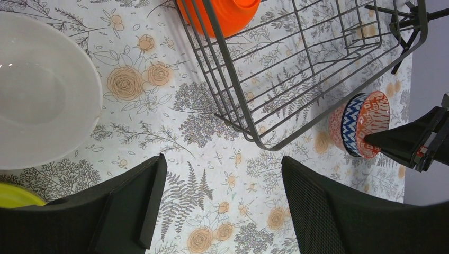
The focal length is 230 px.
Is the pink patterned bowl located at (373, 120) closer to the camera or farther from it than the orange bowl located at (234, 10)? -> farther
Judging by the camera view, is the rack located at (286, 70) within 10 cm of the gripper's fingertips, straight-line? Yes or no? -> no
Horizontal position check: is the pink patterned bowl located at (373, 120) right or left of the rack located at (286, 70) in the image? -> right
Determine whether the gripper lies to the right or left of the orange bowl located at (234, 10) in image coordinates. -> left
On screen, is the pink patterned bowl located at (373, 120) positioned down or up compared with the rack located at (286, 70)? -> down
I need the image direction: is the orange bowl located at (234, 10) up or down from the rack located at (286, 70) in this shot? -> up
